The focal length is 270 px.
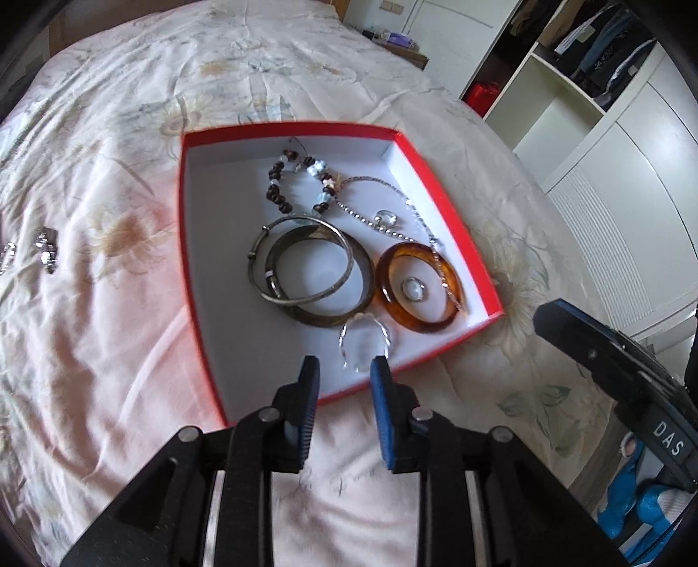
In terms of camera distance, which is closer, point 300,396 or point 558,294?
point 300,396

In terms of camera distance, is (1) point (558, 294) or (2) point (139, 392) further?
(1) point (558, 294)

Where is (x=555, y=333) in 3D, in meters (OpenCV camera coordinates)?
(0.108, 0.020, 0.106)

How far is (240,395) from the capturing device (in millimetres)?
139

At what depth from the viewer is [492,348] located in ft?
0.666

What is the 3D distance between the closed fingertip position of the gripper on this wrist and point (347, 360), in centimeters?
3.9

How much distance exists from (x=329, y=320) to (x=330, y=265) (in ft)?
0.137

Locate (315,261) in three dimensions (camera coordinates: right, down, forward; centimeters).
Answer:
(-2.1, -2.3, 18.6)

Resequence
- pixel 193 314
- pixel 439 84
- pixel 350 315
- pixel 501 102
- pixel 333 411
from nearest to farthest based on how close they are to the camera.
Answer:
pixel 193 314
pixel 333 411
pixel 350 315
pixel 439 84
pixel 501 102

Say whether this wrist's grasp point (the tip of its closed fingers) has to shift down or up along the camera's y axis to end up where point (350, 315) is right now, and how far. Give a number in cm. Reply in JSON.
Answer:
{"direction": "up", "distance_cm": 2.1}

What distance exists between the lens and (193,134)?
0.501ft

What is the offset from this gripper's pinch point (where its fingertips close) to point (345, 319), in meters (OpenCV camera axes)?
(0.000, -0.018, 0.042)

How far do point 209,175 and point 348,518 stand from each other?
26.5 centimetres

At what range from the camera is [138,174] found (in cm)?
17.0

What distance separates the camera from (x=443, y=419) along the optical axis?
0.242ft

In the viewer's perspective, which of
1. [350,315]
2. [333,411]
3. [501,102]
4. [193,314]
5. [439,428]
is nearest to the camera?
[439,428]

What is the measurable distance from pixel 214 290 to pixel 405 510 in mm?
187

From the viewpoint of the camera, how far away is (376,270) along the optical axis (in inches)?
7.74

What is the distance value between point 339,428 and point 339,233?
0.128 meters

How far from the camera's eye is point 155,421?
0.394 feet

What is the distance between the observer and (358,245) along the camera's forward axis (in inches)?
7.73

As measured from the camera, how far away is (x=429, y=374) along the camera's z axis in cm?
17.6

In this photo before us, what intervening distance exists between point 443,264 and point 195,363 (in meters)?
0.203

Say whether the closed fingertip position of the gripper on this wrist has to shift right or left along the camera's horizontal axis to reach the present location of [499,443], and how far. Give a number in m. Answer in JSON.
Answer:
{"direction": "right", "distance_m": 0.045}

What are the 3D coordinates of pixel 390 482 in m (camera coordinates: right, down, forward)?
(0.028, 0.116, 0.134)

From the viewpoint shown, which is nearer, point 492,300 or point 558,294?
point 492,300

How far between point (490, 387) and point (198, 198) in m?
0.275
